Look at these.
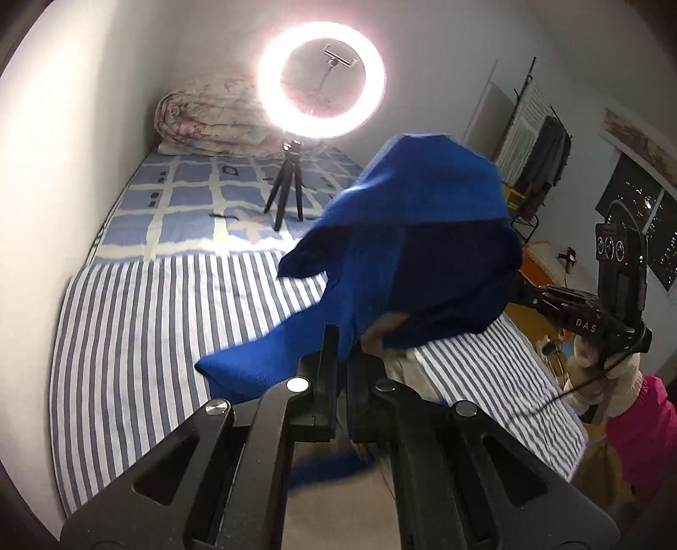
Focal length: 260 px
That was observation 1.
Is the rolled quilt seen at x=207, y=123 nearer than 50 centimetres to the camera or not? No
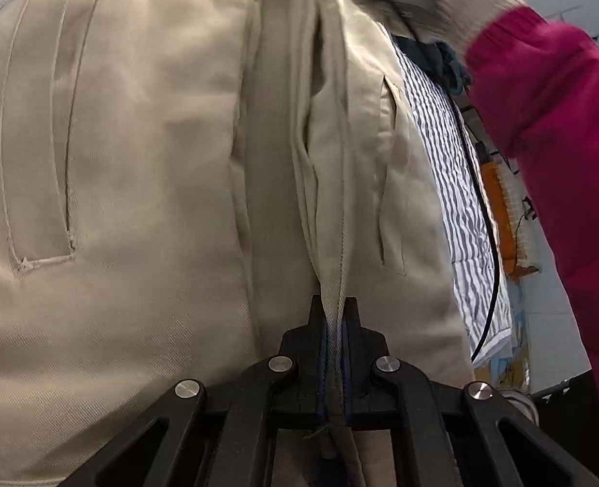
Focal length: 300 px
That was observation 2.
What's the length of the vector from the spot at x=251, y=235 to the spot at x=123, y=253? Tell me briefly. Straight line: 5.4 centimetres.
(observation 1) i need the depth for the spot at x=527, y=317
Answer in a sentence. That's 131.0 centimetres.
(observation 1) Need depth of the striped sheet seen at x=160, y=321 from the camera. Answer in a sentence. It's 31.5 centimetres away.
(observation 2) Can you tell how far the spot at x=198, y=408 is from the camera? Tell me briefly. Depth: 6.6 centimetres.
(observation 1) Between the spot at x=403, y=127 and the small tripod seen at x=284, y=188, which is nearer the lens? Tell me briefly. The small tripod seen at x=284, y=188, I think.
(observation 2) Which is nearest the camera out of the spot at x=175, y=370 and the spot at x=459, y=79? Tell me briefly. Looks like the spot at x=175, y=370.
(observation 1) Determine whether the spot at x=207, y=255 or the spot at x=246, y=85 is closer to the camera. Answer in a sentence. It looks like the spot at x=207, y=255 is nearer.
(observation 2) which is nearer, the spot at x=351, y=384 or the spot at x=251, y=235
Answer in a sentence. It's the spot at x=351, y=384.
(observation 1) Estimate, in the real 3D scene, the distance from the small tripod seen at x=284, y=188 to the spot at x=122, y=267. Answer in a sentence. I get 39.3 centimetres.
